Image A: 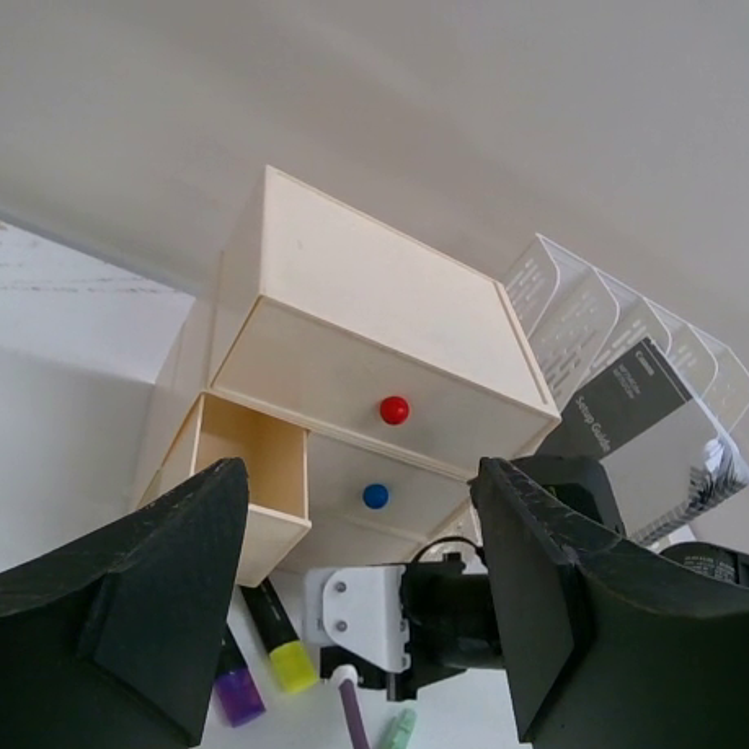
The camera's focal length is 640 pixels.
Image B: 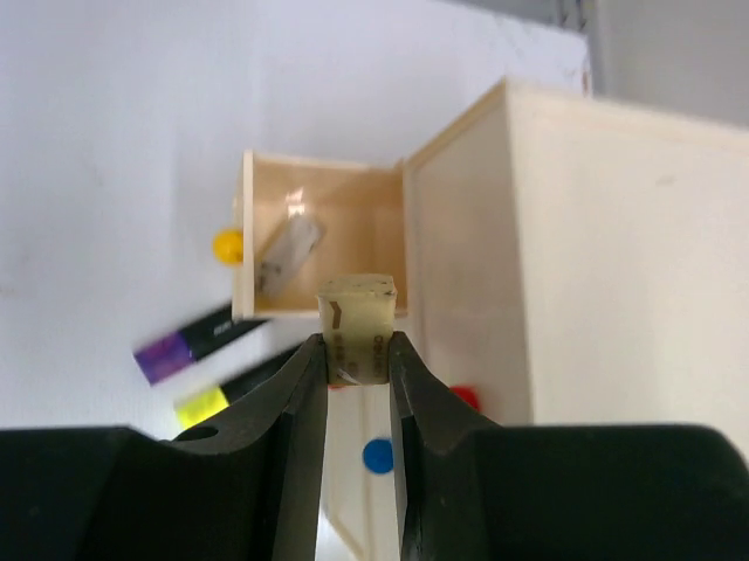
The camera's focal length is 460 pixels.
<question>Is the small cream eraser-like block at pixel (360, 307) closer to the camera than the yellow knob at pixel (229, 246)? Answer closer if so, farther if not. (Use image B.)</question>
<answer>closer</answer>
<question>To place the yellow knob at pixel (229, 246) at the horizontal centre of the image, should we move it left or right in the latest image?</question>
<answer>right</answer>
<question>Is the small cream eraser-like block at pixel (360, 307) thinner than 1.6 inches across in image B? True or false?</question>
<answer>true</answer>
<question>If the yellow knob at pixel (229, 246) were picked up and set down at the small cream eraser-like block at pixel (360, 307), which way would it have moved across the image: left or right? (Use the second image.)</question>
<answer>right</answer>
